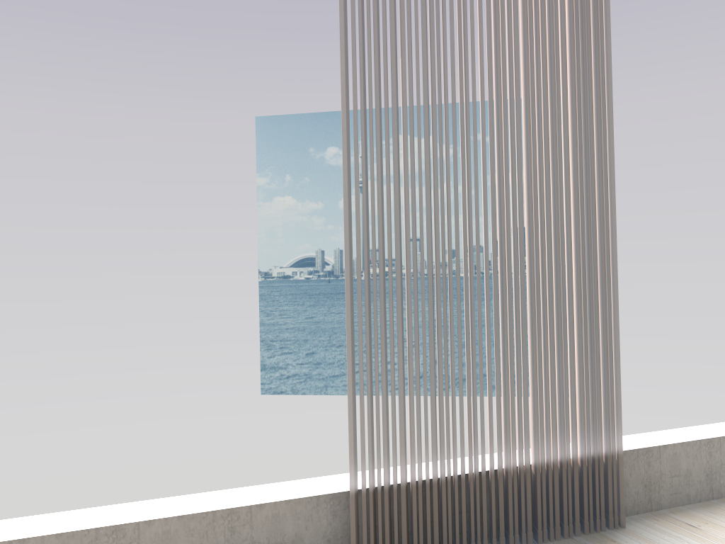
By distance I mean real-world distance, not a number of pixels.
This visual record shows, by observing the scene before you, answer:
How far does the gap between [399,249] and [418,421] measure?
58 centimetres

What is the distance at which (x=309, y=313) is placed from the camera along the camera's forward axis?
32686 mm

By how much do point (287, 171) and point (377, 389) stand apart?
1247 inches

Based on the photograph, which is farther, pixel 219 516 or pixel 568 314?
pixel 568 314

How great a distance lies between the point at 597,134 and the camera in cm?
239

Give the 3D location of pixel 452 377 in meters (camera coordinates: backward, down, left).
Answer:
(-2.15, 0.36, -0.31)

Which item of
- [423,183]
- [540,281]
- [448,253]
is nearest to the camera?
[448,253]

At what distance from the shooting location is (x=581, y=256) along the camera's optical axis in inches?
93.3

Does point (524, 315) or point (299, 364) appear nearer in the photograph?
point (524, 315)

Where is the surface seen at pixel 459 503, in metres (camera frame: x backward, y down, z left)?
(-2.23, 0.82, -0.34)

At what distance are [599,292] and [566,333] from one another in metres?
0.24

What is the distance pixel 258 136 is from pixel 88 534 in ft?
107

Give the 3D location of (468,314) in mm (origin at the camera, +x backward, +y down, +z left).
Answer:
(-2172, 146, -366)

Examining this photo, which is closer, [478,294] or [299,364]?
[478,294]

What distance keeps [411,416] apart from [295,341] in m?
31.1

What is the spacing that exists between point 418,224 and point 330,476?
29829mm

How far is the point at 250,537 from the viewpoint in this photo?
1.97 metres

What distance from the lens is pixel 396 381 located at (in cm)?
3188

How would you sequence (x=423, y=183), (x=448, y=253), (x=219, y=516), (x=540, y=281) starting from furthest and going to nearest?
(x=423, y=183) > (x=540, y=281) > (x=448, y=253) > (x=219, y=516)

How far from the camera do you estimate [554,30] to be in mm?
2319

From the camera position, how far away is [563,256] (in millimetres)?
2318

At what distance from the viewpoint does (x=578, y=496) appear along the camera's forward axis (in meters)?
2.31

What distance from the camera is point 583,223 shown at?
2352 mm
